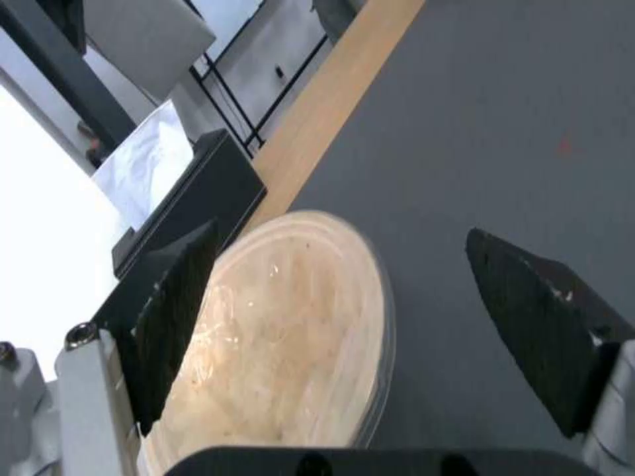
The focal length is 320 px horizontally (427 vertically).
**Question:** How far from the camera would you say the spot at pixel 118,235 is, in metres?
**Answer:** 0.53 m.

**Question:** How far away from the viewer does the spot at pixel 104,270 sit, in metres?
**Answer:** 0.53 m.

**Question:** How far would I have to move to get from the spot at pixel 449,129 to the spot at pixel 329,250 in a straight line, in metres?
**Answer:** 0.17 m.

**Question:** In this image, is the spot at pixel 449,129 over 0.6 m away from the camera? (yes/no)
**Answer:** No.

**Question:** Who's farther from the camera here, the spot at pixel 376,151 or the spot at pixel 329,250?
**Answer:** The spot at pixel 376,151.

